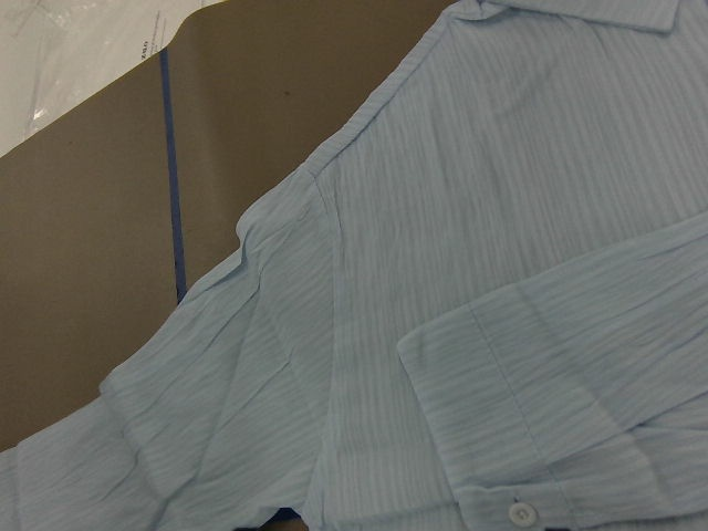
Q: How far into the scene is the spot at pixel 604,466, counting from the camera in centimetres? Format: JSON
A: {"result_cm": 23.3}
Q: what is the distance from camera to the spot at pixel 101,68 minus the distance to the spot at pixel 306,118
(Unit: centimetres) Format: JSON
A: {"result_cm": 34.0}
Q: Camera-to-spot at pixel 315,60 range in centimetres? Format: JSON
A: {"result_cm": 37.8}
Q: Could you estimate how far the spot at pixel 236,165 is from the camera in centimetres? Format: JSON
A: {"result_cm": 39.3}
Q: For this image, determine the depth of the spot at pixel 289,397. (Unit: centimetres) Format: JSON
A: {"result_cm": 32.6}
